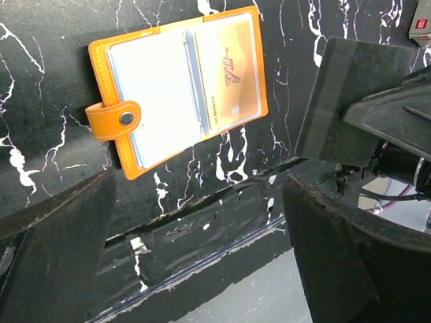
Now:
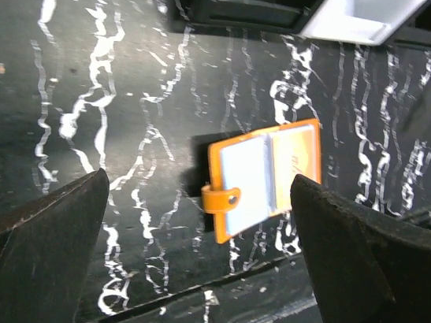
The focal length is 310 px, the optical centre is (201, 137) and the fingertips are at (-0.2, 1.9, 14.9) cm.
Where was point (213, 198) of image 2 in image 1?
[100, 118]
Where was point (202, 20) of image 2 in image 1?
out of view
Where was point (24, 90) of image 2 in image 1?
out of view
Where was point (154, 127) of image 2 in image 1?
out of view
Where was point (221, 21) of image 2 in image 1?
out of view
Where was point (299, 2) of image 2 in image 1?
out of view
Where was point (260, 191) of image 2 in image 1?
[185, 109]
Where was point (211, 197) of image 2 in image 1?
[96, 117]
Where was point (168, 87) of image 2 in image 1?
out of view
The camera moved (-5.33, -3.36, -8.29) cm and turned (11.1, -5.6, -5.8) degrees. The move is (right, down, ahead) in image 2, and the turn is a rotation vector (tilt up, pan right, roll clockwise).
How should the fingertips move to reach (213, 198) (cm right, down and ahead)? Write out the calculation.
In image 1: (100, 118)
Lens distortion: small
Without the rotation = (100, 118) rotated by (-11.1, 5.6, 5.8) degrees = (132, 170)
Disparity in x = 132 − 213 = -81 px
Pixels from centre = 132 − 201 = -69 px
Depth = (focal length × move right − pixels from centre × move ahead) ÷ disparity = (310 × (-5.33) − (-69) × (-8.29)) ÷ (-81) = (-1652.3 − 572.01) ÷ (-81) = -2224.31 ÷ (-81) = 27.5 cm
Right of the camera = (x − centre x) × depth ÷ focal length = (213 − 201) × 27.5 ÷ 310 = 1.1 cm
Down from the camera = (y − centre y) × depth ÷ focal length = (198 − 137) × 27.5 ÷ 310 = 5.4 cm
Offset = (right, down, depth) − fingertips = (1.1, 5.4, 27.5) − (-0.2, 1.9, 14.9) = (1.3, 3.5, 12.6) cm
Would closing now pinch that exact spot? no
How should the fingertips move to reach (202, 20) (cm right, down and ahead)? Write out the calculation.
In image 1: out of view, so can't triangulate
Depth ≈ 25.8 cm
Right of the camera = (x − centre x) × depth ÷ focal length = (202 − 201) × 25.8 ÷ 310 = 0.1 cm
Down from the camera = (y − centre y) × depth ÷ focal length = (20 − 137) × 25.8 ÷ 310 = -9.7 cm
Offset = (right, down, depth) − fingertips = (0.1, -9.7, 25.8) − (-0.2, 1.9, 14.9) = (0.3, -11.6, 10.9) cm
Would closing now pinch that exact spot? no
